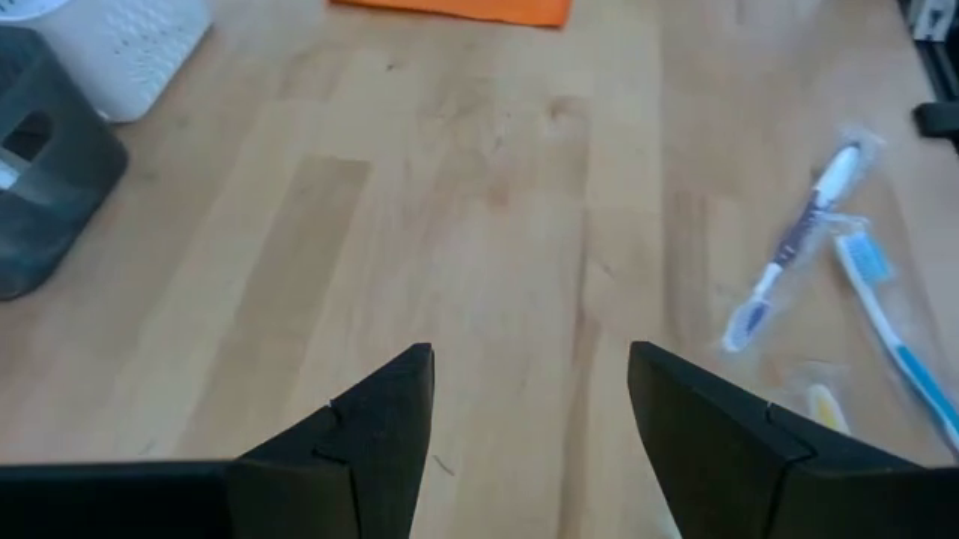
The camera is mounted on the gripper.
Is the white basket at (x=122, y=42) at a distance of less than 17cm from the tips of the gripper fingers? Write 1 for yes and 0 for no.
0
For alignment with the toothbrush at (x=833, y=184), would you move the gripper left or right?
Right
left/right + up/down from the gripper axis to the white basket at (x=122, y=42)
0.244m left; 0.090m up
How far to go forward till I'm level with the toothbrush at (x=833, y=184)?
0.197m
